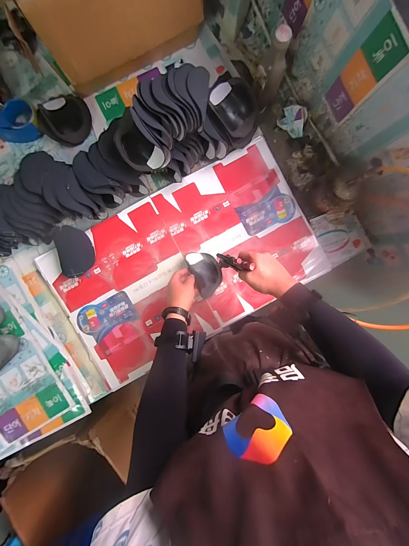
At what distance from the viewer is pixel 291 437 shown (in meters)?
0.23

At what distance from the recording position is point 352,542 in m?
0.17

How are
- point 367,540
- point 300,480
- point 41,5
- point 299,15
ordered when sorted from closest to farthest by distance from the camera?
point 367,540, point 300,480, point 41,5, point 299,15

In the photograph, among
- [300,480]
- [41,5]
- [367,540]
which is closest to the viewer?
[367,540]

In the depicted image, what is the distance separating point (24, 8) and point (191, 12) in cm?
40.5

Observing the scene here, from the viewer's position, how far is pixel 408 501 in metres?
0.18

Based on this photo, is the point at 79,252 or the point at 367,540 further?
the point at 79,252

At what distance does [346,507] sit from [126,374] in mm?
650

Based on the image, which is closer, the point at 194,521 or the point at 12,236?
the point at 194,521

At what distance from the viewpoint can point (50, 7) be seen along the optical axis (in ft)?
1.54

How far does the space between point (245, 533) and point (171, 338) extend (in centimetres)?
32.6

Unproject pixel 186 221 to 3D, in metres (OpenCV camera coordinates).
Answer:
(-0.056, -0.160, 0.714)

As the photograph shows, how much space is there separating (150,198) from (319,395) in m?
0.64

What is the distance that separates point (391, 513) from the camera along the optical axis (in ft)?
0.60

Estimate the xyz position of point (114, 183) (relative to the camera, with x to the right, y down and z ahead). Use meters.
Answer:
(-0.248, -0.247, 0.629)

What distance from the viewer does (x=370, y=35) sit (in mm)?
486

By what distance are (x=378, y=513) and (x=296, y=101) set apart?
0.94m

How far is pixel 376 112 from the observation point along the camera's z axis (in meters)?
0.55

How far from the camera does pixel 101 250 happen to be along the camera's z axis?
708mm

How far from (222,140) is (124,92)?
365 millimetres

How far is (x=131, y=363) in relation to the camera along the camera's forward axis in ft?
2.35

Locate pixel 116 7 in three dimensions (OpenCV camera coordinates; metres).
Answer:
(-0.204, -0.618, 0.533)

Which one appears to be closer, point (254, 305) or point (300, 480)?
point (300, 480)
